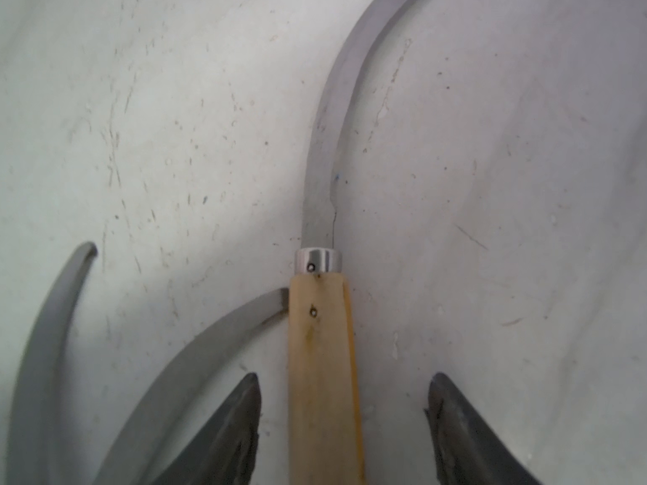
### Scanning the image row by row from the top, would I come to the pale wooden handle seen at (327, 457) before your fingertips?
No.

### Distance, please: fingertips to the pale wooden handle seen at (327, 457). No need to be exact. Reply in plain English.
The pale wooden handle seen at (327, 457) lies roughly 2 cm from the fingertips.

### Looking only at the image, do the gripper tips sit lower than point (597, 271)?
Yes.

